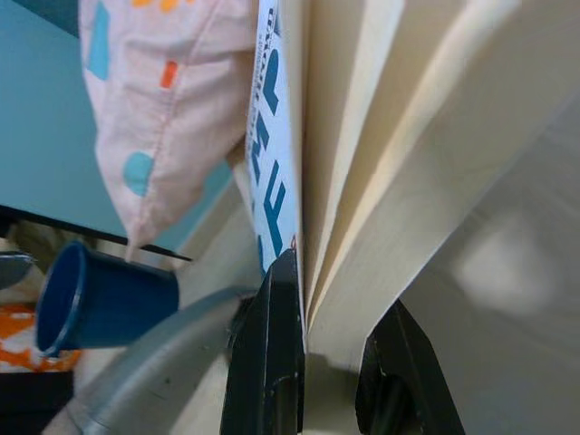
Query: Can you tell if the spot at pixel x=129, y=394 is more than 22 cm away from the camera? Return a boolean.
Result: True
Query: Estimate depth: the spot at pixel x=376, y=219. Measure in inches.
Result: 2.5 in
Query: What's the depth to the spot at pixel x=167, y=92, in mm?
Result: 240 mm
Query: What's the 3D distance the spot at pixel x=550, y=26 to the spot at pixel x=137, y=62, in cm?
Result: 23.3 cm
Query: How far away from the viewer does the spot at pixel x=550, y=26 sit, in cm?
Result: 6.1 cm
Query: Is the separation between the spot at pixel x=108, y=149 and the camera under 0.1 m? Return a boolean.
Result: False
